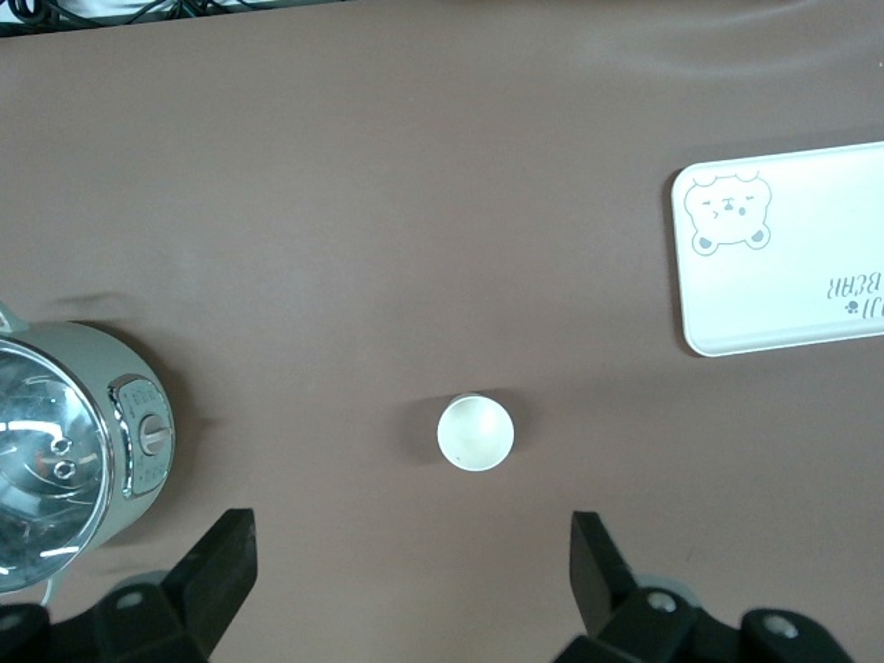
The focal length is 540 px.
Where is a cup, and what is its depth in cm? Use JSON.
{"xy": [477, 433], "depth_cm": 58.6}
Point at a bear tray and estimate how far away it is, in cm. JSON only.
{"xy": [788, 276], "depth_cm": 62.1}
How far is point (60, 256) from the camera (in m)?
0.601
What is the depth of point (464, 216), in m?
0.610
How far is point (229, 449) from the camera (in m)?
0.621
